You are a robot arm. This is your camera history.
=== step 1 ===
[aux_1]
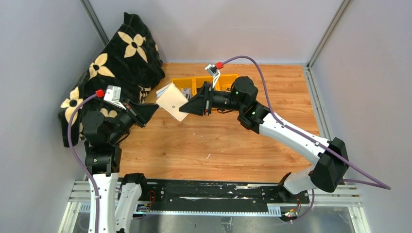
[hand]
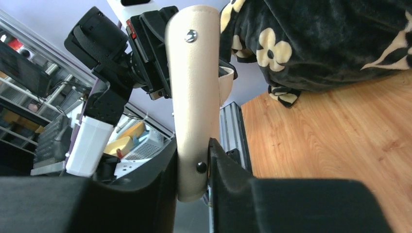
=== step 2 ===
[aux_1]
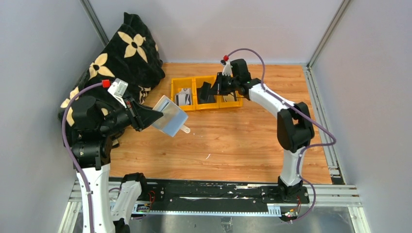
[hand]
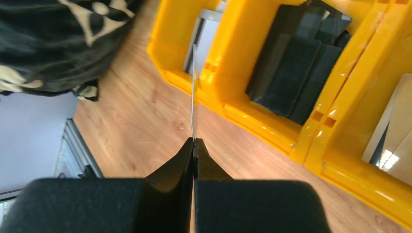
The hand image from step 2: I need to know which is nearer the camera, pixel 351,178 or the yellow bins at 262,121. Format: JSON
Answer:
{"result": "pixel 351,178"}
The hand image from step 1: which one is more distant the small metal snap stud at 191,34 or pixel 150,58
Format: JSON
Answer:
{"result": "pixel 150,58"}
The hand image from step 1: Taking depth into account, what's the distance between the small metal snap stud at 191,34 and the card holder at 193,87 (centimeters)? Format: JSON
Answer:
{"result_cm": 2.7}
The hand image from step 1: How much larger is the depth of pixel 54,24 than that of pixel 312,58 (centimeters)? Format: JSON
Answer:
{"result_cm": 17.7}
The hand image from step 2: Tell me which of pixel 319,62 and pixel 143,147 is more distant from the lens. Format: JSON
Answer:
{"result": "pixel 143,147"}
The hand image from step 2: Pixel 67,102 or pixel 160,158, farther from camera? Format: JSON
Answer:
{"result": "pixel 67,102"}
